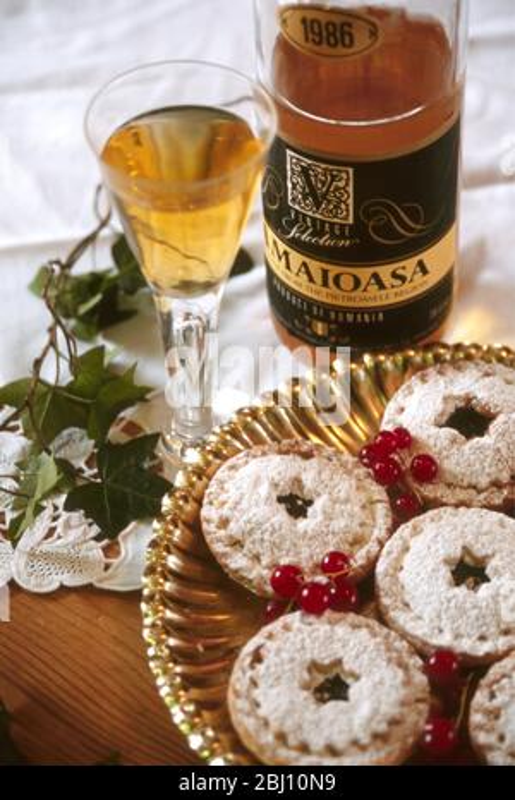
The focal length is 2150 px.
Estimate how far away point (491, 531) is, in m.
0.788
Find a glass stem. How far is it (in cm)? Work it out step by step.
Pixel: (189, 366)
Edges: (182, 457), (189, 299)
Size in the image = √((189 − 182)² + (457 − 299)²) = 158 px
Actual size ≈ 6.3 cm
Distance from the camera = focal length × actual size ÷ size in the image = 2150 × 6.3 ÷ 158 = 85.7 cm
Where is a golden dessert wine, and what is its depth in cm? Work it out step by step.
Pixel: (184, 193)
Edges: (182, 107), (187, 296)
Size in the image = √((187 − 182)² + (296 − 107)²) = 189 px
Actual size ≈ 6.9 cm
Distance from the camera = focal length × actual size ÷ size in the image = 2150 × 6.9 ÷ 189 = 78.5 cm
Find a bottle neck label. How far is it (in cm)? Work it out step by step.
Pixel: (363, 242)
Edges: (284, 325), (459, 122)
Size in the image = √((459 − 284)² + (325 − 122)²) = 268 px
Actual size ≈ 10.5 cm
Distance from the camera = focal length × actual size ÷ size in the image = 2150 × 10.5 ÷ 268 = 84.2 cm
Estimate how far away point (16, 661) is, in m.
0.811
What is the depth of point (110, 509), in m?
0.821
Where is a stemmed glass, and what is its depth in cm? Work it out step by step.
Pixel: (182, 203)
Edges: (179, 62), (186, 454)
Size in the image = √((186 − 179)² + (454 − 62)²) = 392 px
Actual size ≈ 14.6 cm
Distance from the camera = focal length × actual size ÷ size in the image = 2150 × 14.6 ÷ 392 = 80.1 cm
